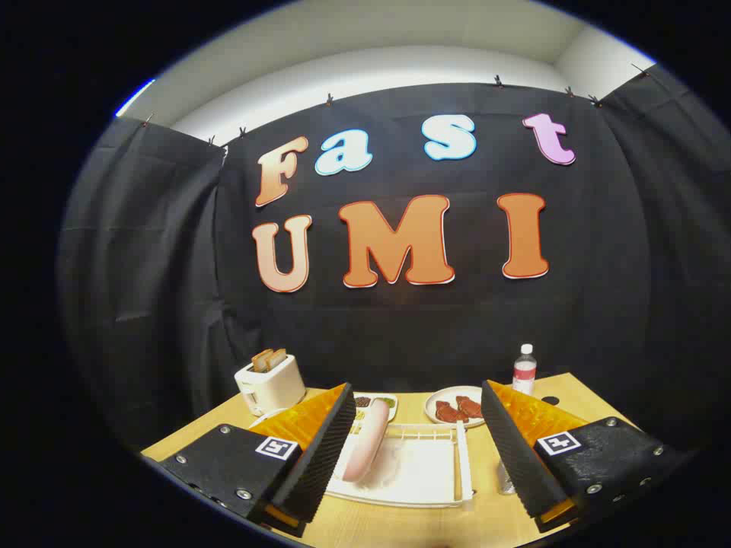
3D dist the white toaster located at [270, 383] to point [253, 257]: 59.0 cm
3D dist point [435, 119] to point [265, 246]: 82.4 cm
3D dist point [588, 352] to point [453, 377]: 50.1 cm
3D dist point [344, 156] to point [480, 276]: 67.3 cm
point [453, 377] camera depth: 71.3 cm
